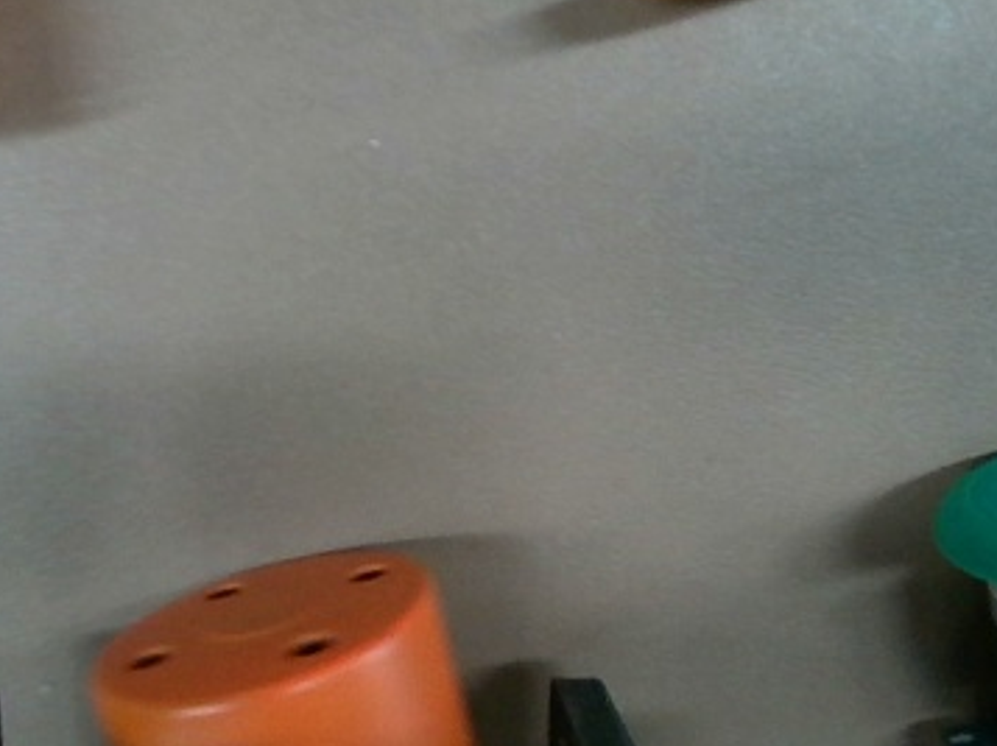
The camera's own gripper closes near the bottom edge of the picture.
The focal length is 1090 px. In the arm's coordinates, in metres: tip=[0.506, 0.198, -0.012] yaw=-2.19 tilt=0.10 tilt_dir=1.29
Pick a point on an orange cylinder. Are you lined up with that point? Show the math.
Orange cylinder: at (286, 716)
Where the gripper would land: (278, 720)
Error right in the picture ~ 0.008 m
Error up in the picture ~ 0.023 m
Picture right, in the arm's axes = (cos(yaw), sin(yaw)) = (cos(-2.19), sin(-2.19)) = (-0.580, -0.814)
Picture up, in the arm's axes = (-sin(yaw), cos(yaw)) = (0.814, -0.580)
Move = error right * picture right + error up * picture up = 0.008 * (-0.580, -0.814) + 0.023 * (0.814, -0.580) = (0.014, -0.020) m
Goal = tip + move = (0.506, 0.198) + (0.014, -0.020) = (0.520, 0.178) m
Length of the move = sqrt(0.014**2 + (-0.020)**2) = 0.024 m
Lined up (within 0.02 m)? 0.024 >= 0.02, so no
